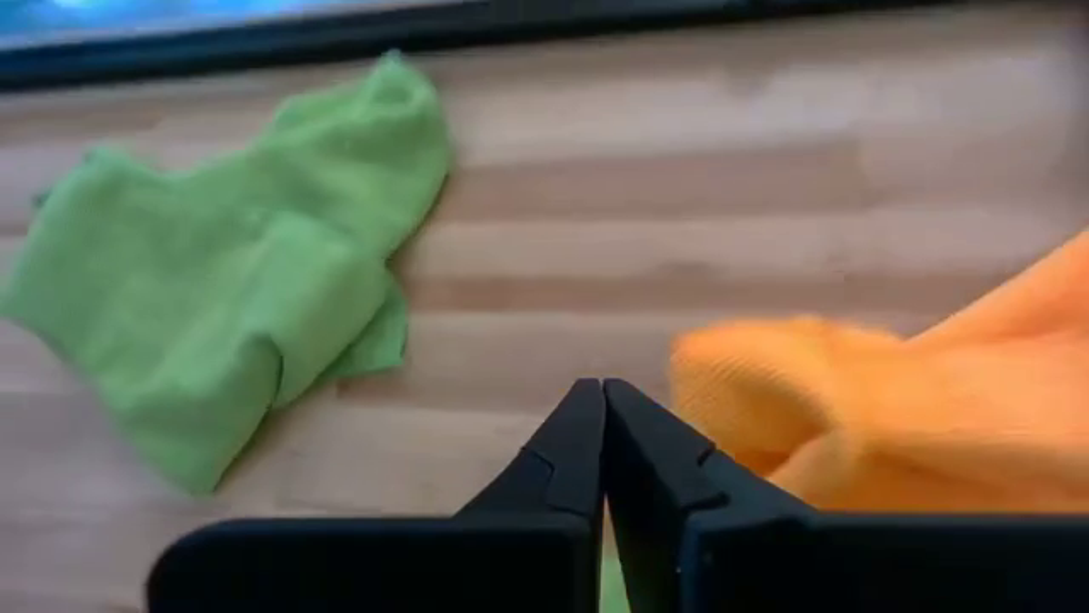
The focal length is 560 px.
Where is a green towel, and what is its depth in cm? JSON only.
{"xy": [201, 286], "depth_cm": 25.3}
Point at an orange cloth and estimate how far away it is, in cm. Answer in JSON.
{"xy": [931, 423], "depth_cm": 14.8}
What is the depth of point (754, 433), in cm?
16.2
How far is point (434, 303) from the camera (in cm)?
25.8
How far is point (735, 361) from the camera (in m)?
0.162
